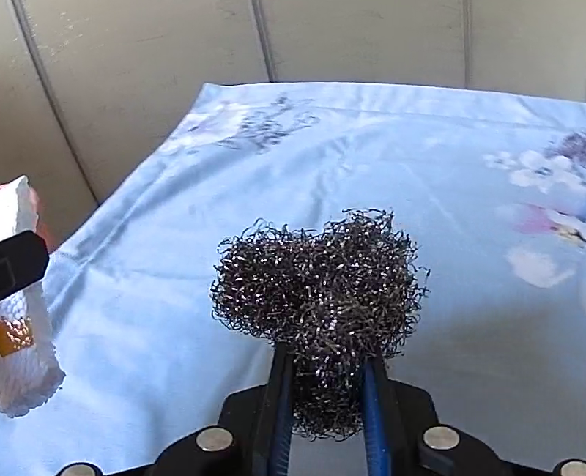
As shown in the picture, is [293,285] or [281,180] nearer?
[293,285]

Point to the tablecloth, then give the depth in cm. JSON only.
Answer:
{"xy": [507, 356], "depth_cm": 18.4}

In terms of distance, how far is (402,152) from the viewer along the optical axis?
0.315 m

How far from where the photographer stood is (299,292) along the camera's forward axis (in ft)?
0.440

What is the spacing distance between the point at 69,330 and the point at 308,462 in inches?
6.50

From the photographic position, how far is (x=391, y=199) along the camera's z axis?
0.281 m

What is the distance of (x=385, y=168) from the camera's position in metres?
0.307

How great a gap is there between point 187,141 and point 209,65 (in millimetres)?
419

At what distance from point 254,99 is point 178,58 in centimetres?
38.4

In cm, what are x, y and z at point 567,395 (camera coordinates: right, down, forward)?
(11.8, 6.9, 16.1)

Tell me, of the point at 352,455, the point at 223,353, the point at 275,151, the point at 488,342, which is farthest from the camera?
the point at 275,151

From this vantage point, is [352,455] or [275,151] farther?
[275,151]

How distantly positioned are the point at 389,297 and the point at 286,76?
727 millimetres

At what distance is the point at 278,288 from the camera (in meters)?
0.138

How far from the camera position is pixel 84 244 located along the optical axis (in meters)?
0.297

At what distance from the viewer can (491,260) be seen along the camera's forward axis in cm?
22.9

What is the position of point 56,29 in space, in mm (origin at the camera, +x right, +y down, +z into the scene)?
(-407, -350, 629)

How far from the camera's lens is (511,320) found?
7.81 inches
